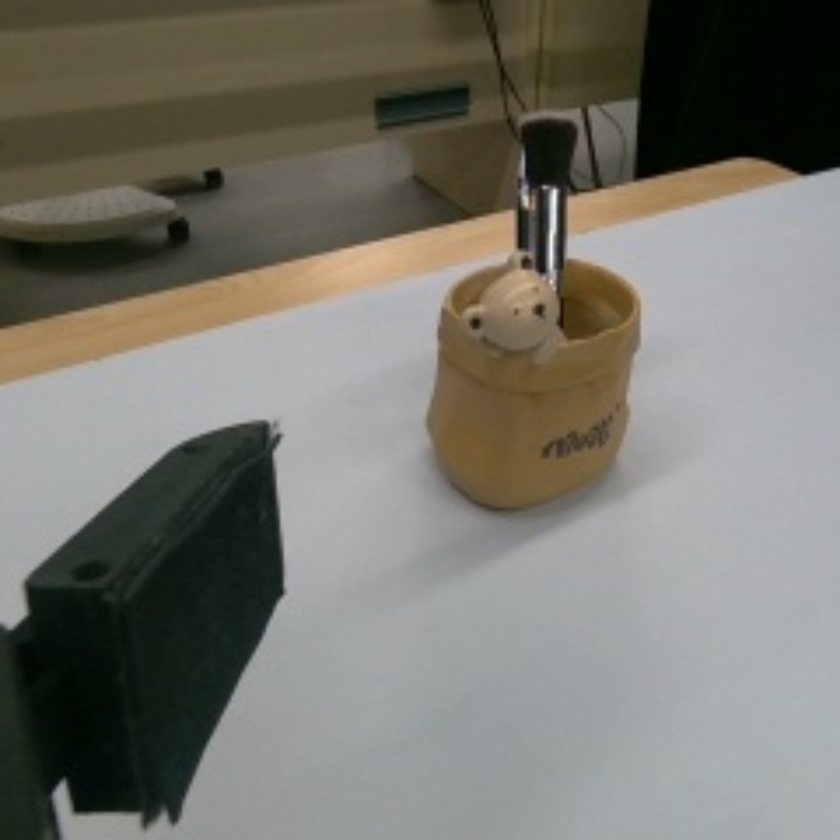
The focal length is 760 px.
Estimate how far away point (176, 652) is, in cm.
7.1
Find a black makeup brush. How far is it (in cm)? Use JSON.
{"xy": [547, 131], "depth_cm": 30.5}
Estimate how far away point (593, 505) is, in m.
0.315
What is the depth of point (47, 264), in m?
1.751
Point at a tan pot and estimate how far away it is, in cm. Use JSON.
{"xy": [526, 421], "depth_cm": 28.1}
